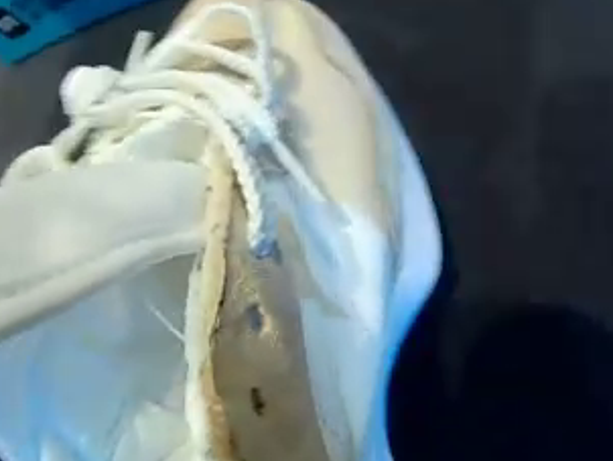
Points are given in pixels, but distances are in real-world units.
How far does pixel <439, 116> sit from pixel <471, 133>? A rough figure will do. 19 millimeters.
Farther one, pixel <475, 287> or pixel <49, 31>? Pixel <49, 31>.
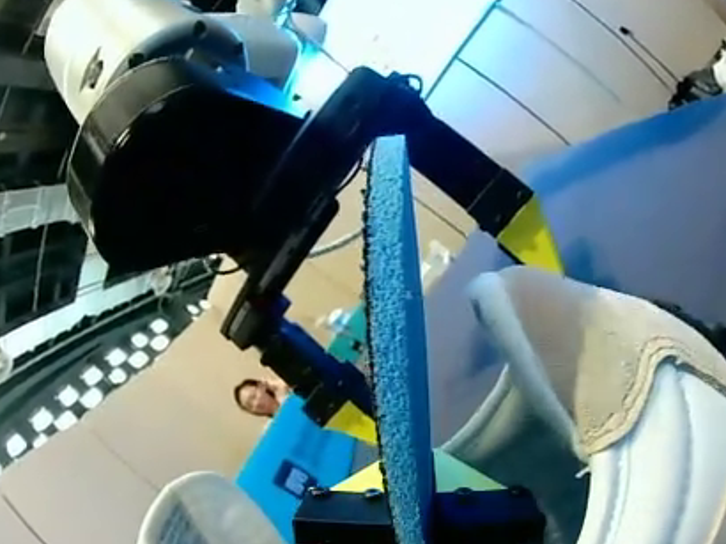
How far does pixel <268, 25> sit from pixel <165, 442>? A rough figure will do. 2349 millimeters.
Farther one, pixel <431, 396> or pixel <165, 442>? Pixel <165, 442>.
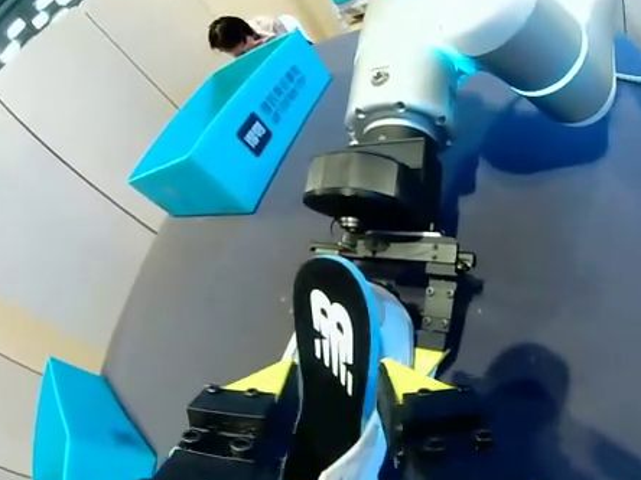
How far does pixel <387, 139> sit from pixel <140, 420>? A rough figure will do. 523 millimeters.
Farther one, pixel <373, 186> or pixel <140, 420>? Pixel <140, 420>.
